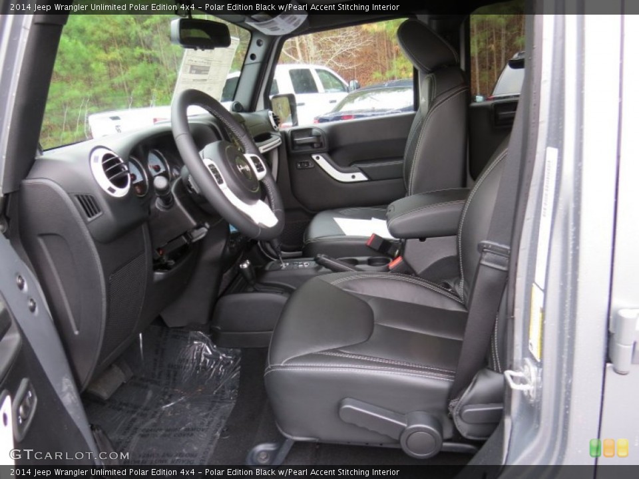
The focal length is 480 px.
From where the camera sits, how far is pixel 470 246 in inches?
49.3

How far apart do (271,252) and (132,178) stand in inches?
42.3

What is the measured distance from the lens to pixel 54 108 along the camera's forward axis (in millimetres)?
1146

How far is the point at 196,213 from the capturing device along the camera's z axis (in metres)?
1.55

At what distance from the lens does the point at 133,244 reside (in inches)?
50.5

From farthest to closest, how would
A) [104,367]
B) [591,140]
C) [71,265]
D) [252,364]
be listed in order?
[252,364]
[104,367]
[71,265]
[591,140]

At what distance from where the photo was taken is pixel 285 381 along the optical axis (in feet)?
3.45

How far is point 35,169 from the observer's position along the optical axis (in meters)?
1.01

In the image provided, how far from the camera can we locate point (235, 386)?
70.3 inches

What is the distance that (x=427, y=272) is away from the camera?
5.75 ft

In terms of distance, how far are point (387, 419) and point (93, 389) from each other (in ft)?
3.35

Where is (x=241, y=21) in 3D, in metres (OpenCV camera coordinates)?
(-0.40, -1.10, 2.40)

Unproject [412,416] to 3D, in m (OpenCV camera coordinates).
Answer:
(0.20, 0.37, 1.00)

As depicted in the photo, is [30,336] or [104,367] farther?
[104,367]

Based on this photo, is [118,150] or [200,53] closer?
[118,150]

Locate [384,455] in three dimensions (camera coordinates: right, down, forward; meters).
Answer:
(0.19, 0.65, 1.42)

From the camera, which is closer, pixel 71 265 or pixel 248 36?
pixel 71 265

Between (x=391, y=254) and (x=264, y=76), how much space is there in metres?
1.39

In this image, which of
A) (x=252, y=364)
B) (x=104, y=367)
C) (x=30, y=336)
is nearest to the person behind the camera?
(x=30, y=336)

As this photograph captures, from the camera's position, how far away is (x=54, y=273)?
1.07m

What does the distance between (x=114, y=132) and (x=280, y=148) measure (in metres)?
1.30

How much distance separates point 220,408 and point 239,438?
0.55 feet

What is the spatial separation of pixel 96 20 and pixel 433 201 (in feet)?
4.02
